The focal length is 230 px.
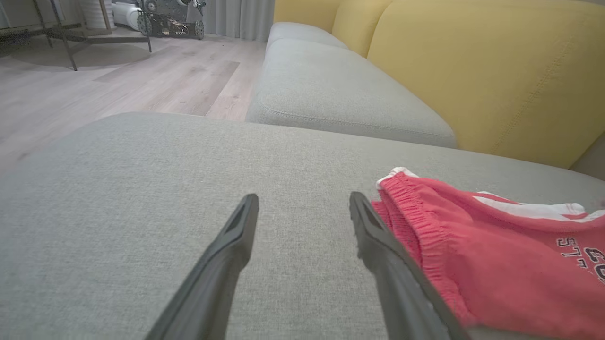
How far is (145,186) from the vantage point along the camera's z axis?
21.9 cm

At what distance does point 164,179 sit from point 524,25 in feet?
2.629

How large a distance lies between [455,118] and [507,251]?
0.647 m

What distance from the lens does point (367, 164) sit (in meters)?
0.308

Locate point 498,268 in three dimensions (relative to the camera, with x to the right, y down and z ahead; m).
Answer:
(0.129, 0.058, 0.147)

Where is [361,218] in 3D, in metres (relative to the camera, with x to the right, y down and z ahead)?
(0.022, 0.014, 0.086)

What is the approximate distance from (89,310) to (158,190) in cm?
11.0

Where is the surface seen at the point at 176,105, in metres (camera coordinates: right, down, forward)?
(-0.673, -0.400, 1.210)

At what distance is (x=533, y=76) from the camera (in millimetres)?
481

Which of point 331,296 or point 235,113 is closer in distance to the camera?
point 331,296

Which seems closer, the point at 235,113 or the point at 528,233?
the point at 528,233

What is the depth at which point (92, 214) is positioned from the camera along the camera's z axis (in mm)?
187

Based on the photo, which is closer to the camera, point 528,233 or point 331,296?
point 331,296

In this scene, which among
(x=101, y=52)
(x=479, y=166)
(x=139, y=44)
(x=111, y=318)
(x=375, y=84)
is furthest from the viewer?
(x=139, y=44)

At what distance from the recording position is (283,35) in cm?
152.8

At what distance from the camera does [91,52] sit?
66.79 inches

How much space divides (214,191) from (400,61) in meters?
1.093

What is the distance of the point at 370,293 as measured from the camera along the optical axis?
167 mm

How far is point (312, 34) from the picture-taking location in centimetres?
175.7

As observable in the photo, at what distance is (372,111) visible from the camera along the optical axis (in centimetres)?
57.4

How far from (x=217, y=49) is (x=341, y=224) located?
9.093ft

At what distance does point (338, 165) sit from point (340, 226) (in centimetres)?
10.5

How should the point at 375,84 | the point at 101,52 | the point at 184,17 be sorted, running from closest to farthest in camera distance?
the point at 375,84 → the point at 101,52 → the point at 184,17
